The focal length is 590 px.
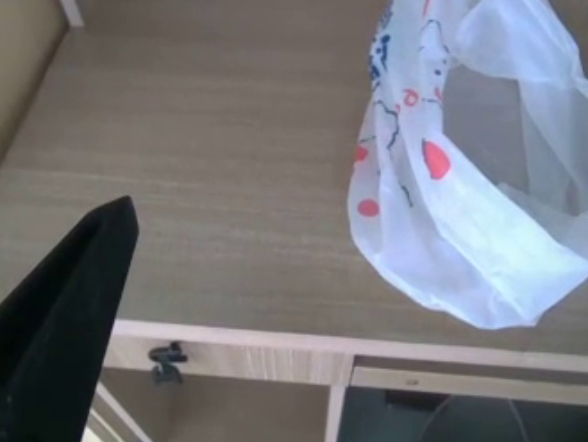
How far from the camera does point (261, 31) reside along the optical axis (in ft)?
1.957

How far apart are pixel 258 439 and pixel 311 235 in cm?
57.4

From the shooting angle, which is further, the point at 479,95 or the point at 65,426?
the point at 479,95

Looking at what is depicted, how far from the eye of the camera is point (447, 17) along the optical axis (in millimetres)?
427

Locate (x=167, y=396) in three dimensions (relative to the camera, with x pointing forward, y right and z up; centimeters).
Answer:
(90.8, -19.7, -27.3)

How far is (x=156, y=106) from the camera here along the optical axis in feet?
1.757

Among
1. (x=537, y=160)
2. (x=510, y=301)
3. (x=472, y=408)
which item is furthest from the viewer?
(x=472, y=408)

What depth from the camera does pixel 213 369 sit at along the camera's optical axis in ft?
1.674

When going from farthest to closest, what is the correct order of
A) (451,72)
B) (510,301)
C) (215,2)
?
(215,2), (451,72), (510,301)

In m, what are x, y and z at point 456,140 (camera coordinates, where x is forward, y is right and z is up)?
(0.503, 0.140, 0.069)

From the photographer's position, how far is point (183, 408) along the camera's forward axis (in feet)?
3.082

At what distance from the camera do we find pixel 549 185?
0.474 m

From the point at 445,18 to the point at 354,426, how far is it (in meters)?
0.795

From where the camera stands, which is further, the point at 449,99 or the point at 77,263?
the point at 449,99

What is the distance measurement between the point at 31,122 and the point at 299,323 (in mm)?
305

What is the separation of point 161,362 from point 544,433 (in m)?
0.826

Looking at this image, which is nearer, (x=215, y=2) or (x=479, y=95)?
(x=479, y=95)

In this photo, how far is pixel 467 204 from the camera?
14.52 inches

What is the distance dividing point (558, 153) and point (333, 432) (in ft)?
1.410

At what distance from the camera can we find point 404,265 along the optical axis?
1.283ft

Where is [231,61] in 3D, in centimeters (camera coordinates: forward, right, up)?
(57.0, -6.0, 15.2)

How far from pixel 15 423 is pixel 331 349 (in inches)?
13.83

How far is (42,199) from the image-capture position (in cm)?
47.5
